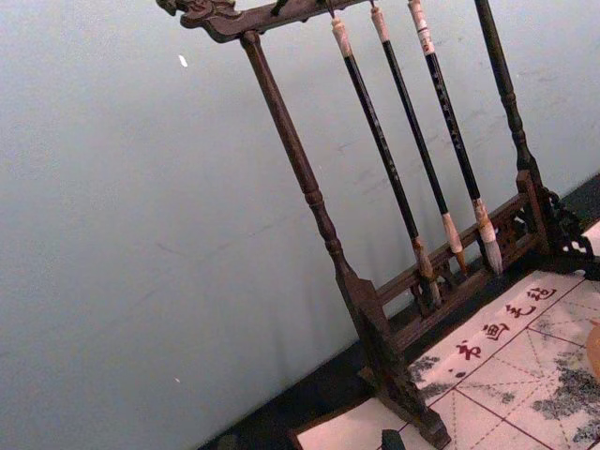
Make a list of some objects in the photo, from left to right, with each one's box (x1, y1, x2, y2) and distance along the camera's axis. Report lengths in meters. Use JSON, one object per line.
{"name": "dark wooden brush rack", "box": [157, 0, 600, 448], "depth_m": 0.333}
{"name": "white calligraphy felt mat", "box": [297, 272, 600, 450], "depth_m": 0.244}
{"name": "black calligraphy brush", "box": [327, 2, 441, 306], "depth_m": 0.285}
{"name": "black calligraphy brush", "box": [408, 0, 502, 274], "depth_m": 0.304}

